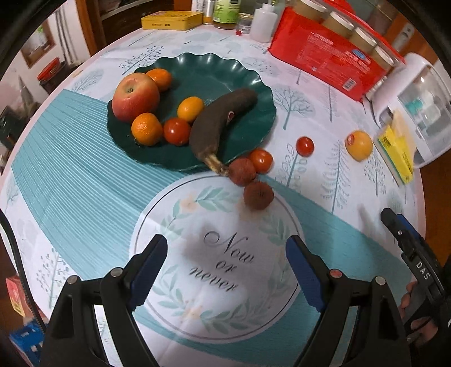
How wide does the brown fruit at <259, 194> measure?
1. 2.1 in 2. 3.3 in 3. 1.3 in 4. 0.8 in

3

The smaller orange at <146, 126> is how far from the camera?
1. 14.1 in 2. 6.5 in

2

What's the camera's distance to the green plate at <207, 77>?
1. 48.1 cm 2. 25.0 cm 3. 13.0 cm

2

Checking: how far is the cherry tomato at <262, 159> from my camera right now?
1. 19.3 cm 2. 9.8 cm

1

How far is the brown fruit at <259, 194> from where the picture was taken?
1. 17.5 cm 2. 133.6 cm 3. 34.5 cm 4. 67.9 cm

1

